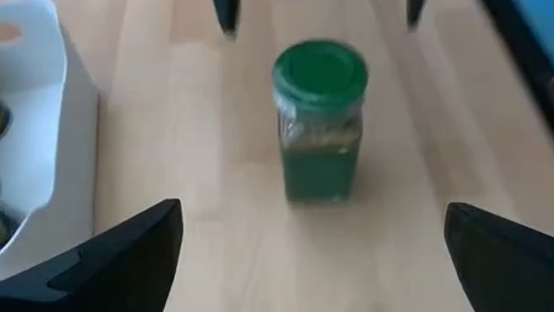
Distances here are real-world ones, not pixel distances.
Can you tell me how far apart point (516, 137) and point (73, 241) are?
303mm

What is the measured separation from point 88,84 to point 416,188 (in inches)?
10.03

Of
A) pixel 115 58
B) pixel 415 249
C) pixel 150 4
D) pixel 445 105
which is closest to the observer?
pixel 415 249

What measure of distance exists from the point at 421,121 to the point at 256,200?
0.135 meters

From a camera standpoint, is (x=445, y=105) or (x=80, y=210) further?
(x=445, y=105)

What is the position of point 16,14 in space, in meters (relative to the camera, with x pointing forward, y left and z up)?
(0.278, 0.187, 0.101)

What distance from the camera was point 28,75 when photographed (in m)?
0.320

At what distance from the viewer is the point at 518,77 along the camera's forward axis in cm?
31.2

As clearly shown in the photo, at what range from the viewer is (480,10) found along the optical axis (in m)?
0.354

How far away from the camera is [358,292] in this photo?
0.782 feet

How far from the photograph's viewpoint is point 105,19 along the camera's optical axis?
379mm

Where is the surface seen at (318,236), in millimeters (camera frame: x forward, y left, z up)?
(258, -26, -51)

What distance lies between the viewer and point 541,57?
12.29 inches

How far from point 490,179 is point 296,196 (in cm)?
13.2

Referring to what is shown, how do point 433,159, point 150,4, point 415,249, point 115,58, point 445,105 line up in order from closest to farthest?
point 415,249 → point 433,159 → point 445,105 → point 115,58 → point 150,4

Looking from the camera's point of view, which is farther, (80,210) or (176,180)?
(176,180)

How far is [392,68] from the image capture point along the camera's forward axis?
0.325 metres

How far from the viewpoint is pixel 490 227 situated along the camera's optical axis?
0.289 feet

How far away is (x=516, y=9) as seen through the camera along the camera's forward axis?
1.125ft

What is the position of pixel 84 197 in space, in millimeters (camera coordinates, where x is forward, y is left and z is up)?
(259, 127, -28)

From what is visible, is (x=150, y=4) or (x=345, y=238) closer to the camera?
(x=345, y=238)

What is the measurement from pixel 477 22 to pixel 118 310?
1.215 feet

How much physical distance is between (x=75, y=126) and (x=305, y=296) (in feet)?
0.615
